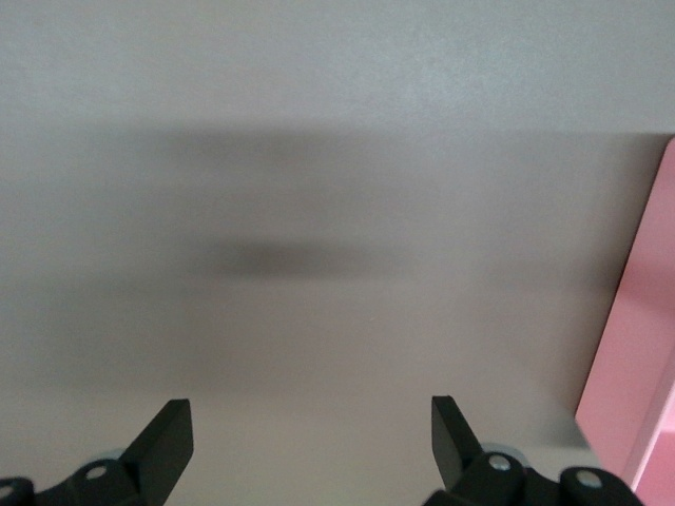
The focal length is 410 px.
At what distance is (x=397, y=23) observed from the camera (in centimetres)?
31.1

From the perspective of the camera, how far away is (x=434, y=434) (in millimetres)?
146

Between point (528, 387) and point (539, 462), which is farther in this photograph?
point (539, 462)

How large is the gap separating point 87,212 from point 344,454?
1.179ft

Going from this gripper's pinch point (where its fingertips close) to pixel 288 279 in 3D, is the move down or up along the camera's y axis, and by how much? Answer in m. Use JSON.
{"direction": "up", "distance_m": 0.036}

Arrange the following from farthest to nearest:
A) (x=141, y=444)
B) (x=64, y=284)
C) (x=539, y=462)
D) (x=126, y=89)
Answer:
1. (x=539, y=462)
2. (x=64, y=284)
3. (x=126, y=89)
4. (x=141, y=444)

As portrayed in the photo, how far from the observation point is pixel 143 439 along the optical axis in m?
0.119

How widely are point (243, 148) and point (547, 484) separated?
31.3 cm

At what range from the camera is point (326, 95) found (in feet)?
1.079

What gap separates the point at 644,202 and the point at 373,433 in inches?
13.47

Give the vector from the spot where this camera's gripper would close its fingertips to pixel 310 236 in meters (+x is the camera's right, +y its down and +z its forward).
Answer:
(-0.016, -0.076, 0.204)

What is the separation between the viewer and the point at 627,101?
32.6 cm

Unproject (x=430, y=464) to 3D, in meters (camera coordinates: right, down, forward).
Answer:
(0.101, 0.234, 0.453)

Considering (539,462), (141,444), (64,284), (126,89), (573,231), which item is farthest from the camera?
(539,462)

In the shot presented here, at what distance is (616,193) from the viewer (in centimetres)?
34.9

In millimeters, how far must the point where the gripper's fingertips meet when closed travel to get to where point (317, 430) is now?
306

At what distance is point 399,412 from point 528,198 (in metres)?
0.251

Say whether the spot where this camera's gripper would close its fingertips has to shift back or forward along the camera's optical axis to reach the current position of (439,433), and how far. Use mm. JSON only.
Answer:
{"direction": "back", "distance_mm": 27}

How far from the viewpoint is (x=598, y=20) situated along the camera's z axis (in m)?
0.308

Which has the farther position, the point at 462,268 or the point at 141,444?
the point at 462,268

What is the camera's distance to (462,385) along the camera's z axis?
16.43 inches

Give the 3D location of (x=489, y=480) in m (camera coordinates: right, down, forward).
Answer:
(0.036, 0.054, 0.098)

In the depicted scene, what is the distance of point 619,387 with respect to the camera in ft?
1.173

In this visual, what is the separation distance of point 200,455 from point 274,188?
31.7cm

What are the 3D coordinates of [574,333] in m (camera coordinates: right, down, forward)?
(0.229, 0.077, 0.395)

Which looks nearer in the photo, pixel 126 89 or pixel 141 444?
pixel 141 444

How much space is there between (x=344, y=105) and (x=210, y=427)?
1.175 ft
